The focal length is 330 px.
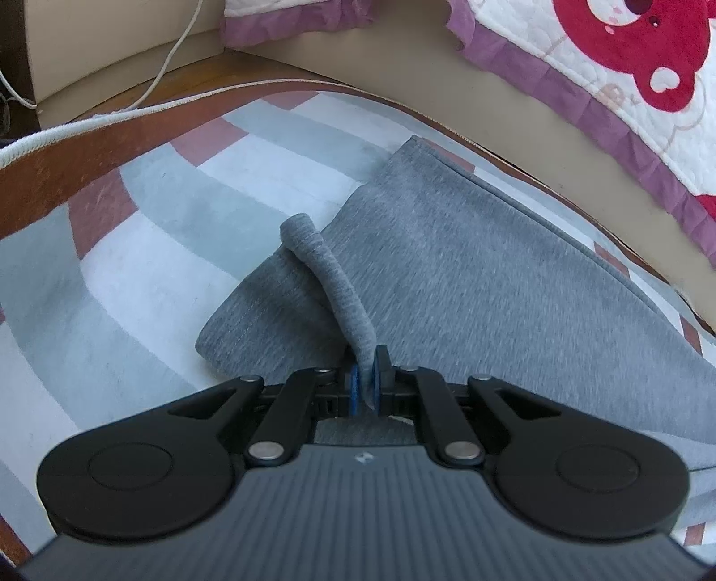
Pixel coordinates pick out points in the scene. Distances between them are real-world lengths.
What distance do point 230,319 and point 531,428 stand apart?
14.2cm

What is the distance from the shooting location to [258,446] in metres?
0.062

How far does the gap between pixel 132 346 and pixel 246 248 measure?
0.098m

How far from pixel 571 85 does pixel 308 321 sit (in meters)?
0.371

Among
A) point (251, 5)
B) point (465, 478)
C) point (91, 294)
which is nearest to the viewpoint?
point (465, 478)

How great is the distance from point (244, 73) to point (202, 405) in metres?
0.454

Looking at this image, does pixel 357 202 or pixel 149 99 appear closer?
pixel 357 202

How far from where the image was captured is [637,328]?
250 millimetres

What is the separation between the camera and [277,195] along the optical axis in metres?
0.246

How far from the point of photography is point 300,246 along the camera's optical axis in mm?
166

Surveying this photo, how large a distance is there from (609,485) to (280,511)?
6.1 centimetres

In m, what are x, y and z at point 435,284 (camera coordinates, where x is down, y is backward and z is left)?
(0.003, -0.224, -0.050)

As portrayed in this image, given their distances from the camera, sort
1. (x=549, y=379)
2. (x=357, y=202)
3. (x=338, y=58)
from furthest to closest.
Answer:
(x=338, y=58) → (x=357, y=202) → (x=549, y=379)

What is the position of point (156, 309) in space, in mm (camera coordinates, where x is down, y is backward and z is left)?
(17, -170, 120)

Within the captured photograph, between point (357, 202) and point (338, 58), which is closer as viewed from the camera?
point (357, 202)

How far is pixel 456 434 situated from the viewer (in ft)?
0.216

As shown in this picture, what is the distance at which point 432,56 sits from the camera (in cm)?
33.1

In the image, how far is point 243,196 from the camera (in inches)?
9.33

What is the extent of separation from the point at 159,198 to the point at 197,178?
3.7cm

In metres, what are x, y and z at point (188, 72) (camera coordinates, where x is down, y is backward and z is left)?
(-0.303, -0.366, 0.251)

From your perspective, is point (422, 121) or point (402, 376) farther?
point (422, 121)

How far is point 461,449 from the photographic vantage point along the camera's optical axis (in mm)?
60

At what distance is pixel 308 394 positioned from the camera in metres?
0.086
